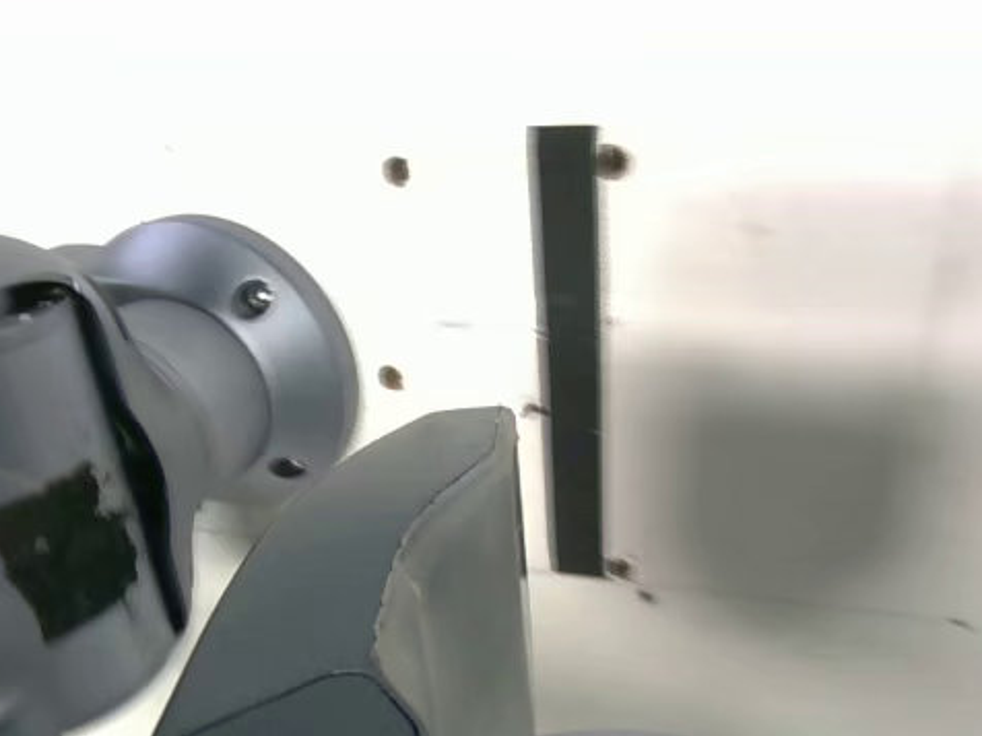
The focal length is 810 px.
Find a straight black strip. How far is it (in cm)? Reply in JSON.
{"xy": [564, 188], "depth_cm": 22.7}
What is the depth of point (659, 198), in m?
0.222
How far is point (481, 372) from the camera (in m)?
0.263
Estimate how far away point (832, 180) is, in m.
0.208
